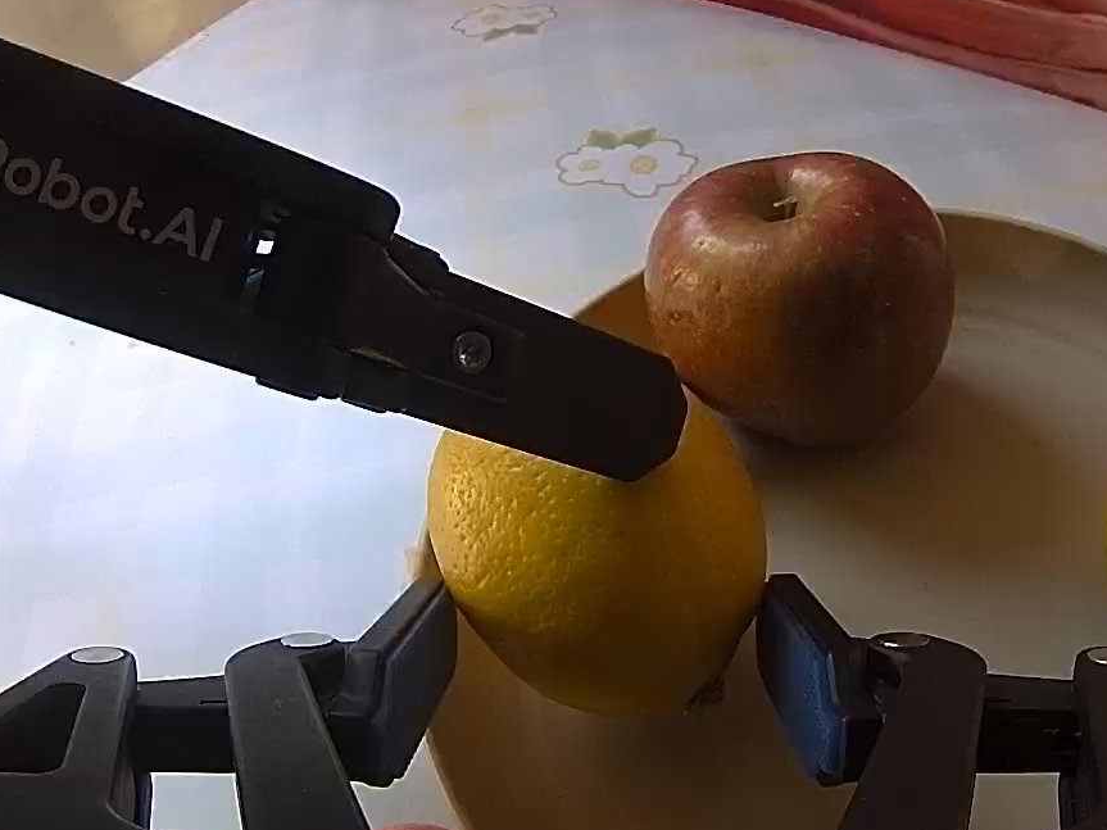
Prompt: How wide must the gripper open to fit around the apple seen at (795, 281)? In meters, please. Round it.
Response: 0.06 meters

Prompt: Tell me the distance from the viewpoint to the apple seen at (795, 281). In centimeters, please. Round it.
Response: 18 centimeters

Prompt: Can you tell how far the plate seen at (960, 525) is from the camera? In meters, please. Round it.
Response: 0.20 meters

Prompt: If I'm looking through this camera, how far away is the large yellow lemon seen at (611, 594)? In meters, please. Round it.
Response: 0.12 meters

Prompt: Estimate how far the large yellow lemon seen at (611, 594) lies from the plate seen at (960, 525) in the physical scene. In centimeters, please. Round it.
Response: 11 centimeters

